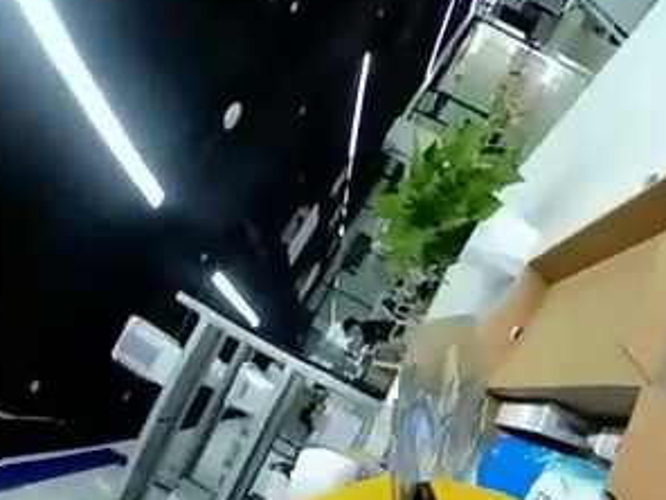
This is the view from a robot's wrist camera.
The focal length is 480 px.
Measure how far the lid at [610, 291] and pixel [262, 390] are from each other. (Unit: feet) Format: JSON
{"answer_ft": 8.1}

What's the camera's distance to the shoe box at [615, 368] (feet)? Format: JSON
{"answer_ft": 0.8}

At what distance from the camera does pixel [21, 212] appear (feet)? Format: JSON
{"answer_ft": 6.6}

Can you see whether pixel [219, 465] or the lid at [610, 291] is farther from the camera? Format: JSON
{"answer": "pixel [219, 465]"}

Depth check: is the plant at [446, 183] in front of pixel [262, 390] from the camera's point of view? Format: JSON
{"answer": true}

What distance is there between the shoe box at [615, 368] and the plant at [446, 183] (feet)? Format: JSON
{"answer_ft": 2.2}

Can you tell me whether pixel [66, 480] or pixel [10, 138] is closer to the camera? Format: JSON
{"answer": "pixel [10, 138]"}

